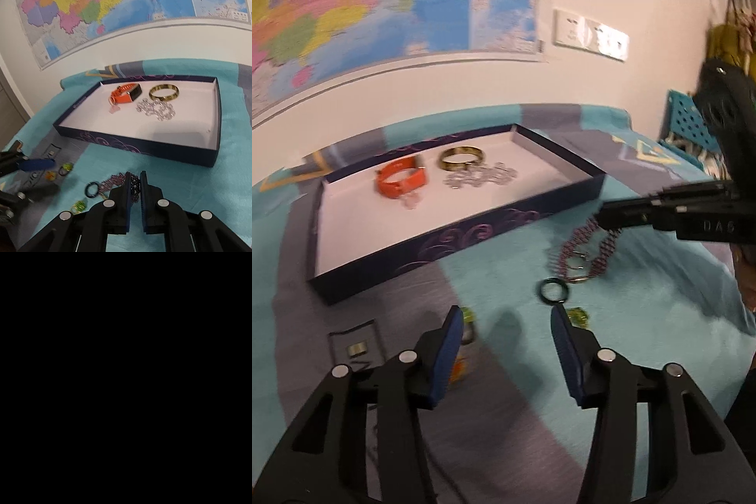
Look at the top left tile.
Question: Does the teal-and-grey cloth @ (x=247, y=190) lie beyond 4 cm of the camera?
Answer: yes

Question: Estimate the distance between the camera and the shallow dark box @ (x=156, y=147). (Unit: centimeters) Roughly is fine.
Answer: Depth: 15 cm.

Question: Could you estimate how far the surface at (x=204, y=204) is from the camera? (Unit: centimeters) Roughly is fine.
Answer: The camera is 10 cm from the surface at (x=204, y=204).

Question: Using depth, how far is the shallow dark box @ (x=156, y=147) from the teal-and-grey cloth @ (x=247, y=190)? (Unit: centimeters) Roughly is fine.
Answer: 12 cm or so.

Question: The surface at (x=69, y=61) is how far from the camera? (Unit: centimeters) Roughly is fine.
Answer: Its depth is about 52 cm.

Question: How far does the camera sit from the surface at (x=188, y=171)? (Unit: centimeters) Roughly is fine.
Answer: The depth is 14 cm.

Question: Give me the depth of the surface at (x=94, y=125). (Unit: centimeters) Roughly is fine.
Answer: That's 27 cm.

